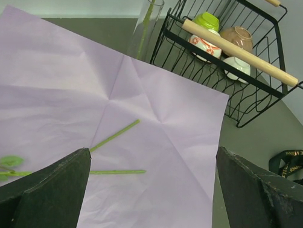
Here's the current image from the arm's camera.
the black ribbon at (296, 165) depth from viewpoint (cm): 60.3
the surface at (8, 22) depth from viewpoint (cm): 48.6
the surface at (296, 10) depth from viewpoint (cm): 74.8
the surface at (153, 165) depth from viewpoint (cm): 47.4
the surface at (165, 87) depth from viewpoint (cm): 53.0
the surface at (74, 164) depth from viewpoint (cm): 12.0
